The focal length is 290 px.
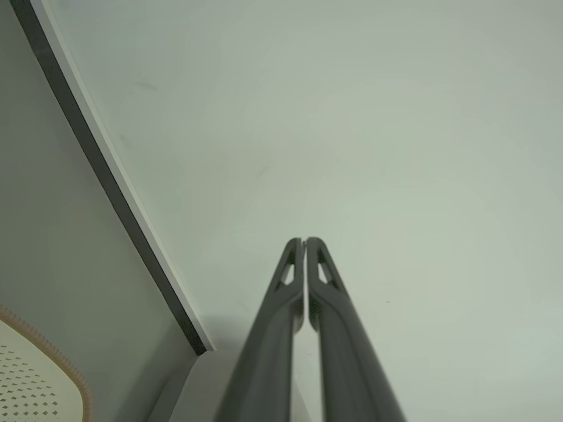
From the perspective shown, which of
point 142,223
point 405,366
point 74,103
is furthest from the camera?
point 405,366

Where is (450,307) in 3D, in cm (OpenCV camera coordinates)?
(41.1, 23.7, 68.7)

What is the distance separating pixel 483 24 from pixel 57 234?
30.54 inches

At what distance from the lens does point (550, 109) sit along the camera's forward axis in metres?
0.434

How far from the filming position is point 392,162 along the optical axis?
0.534 m

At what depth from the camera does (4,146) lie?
0.440 metres

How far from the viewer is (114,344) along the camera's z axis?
598 millimetres

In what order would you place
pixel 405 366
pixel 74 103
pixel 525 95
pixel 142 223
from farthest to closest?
pixel 405 366 > pixel 142 223 > pixel 74 103 > pixel 525 95

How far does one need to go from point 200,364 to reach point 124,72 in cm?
63.4

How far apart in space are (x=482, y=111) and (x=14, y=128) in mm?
767

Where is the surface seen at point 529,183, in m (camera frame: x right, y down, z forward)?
(0.460, -0.050, 0.500)

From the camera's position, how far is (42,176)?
49.4 centimetres

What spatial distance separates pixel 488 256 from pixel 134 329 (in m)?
0.793

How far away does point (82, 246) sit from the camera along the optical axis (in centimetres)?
55.7

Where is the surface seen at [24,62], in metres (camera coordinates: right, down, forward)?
(-0.435, -0.251, 0.475)

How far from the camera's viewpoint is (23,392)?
14.15 inches

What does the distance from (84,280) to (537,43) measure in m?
0.867

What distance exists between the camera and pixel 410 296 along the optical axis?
27.17 inches

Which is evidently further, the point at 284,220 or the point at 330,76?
the point at 284,220

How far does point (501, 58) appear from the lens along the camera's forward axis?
1.372 feet

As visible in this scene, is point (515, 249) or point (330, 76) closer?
point (330, 76)

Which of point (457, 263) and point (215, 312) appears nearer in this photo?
point (457, 263)

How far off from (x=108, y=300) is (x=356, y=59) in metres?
0.655
